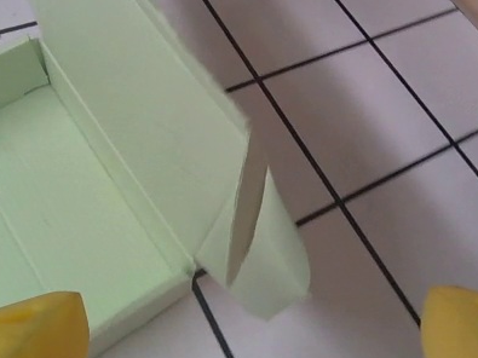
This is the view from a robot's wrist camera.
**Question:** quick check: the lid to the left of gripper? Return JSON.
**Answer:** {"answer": true}

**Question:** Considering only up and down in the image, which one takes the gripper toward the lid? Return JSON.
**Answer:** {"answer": "up"}

